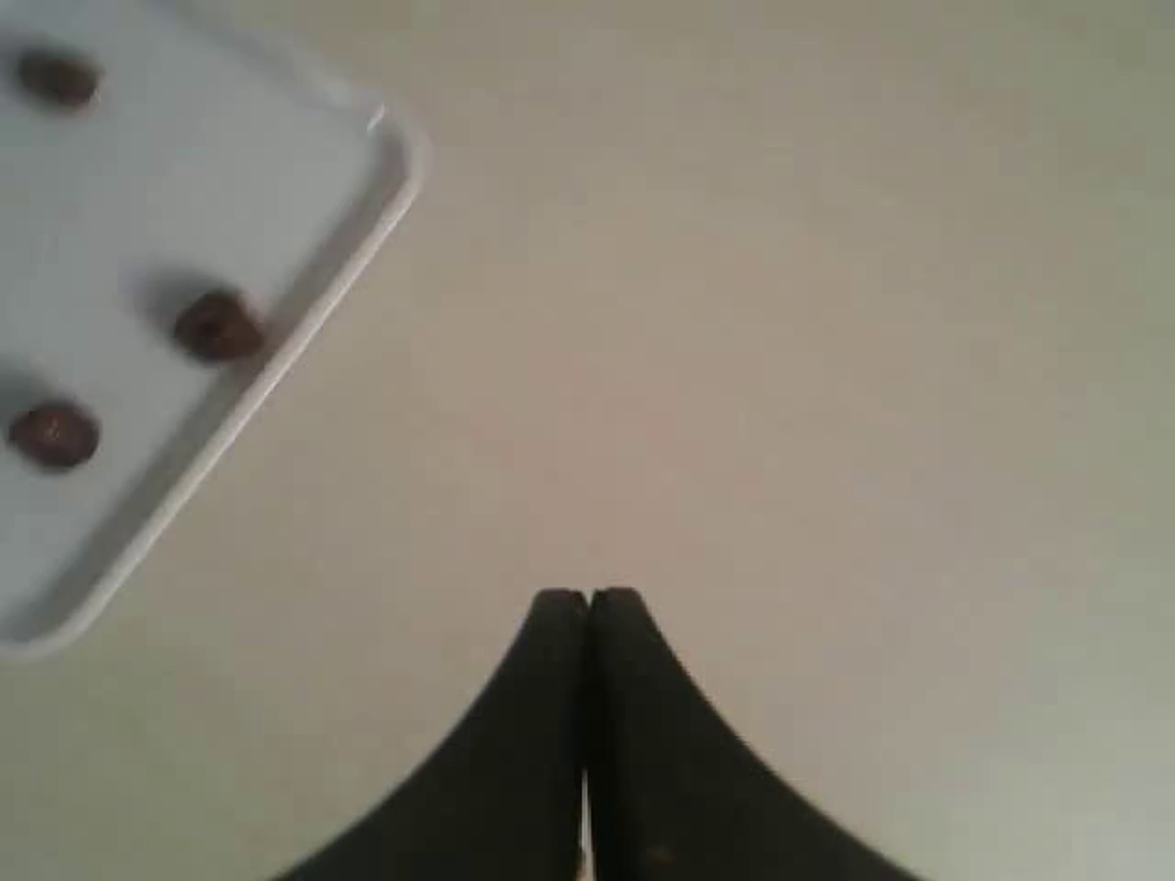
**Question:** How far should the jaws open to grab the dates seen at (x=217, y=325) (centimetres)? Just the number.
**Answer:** 2.7

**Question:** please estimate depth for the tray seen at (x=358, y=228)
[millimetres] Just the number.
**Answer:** 353

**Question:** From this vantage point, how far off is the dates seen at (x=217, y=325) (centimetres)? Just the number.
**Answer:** 32.4

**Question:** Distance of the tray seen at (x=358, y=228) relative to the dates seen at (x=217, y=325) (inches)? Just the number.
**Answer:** 2.6

